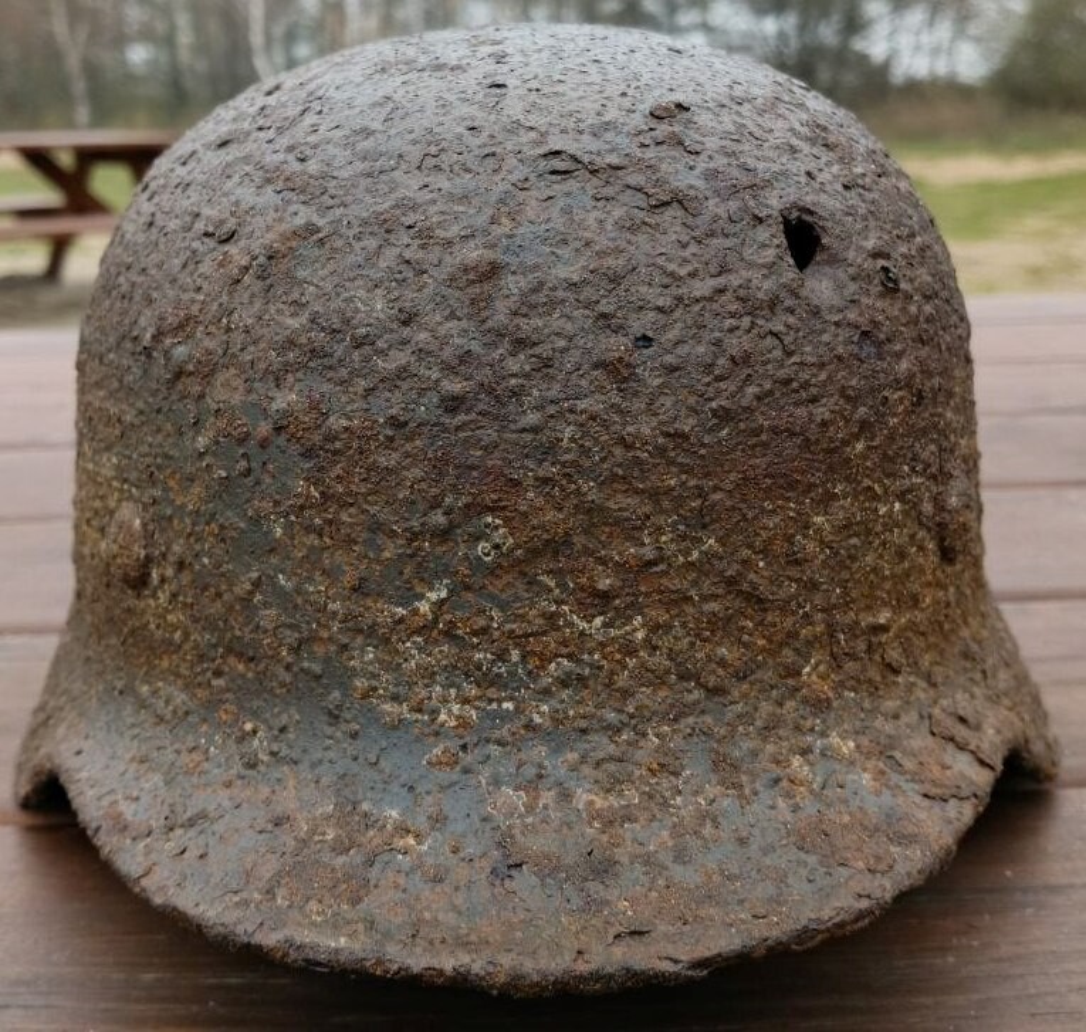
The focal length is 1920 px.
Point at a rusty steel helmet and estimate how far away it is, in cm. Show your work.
Location: (530, 524)
Endpoints: (501, 34), (551, 985)
Size in the image = √((551 - 501)² + (985 - 34)²) = 952 px
Real size ≈ 20.0 cm
Distance = focal length · real size / size in the image = 1920 · 20.0 / 952 = 40.3 cm
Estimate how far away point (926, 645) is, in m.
0.44
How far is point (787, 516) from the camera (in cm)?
40.4
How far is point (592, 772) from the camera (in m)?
0.40
